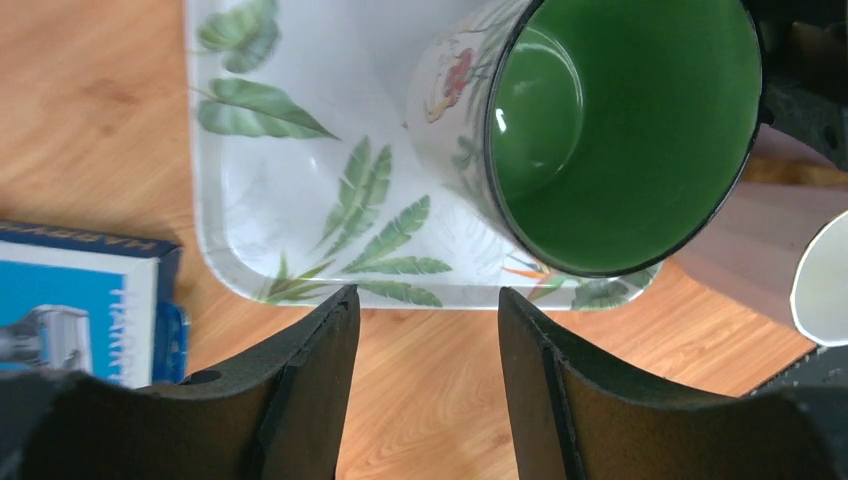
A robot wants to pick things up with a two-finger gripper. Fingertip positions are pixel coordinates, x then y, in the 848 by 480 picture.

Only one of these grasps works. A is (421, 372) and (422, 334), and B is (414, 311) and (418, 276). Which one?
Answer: B

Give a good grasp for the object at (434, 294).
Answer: [[427, 315], [434, 273]]

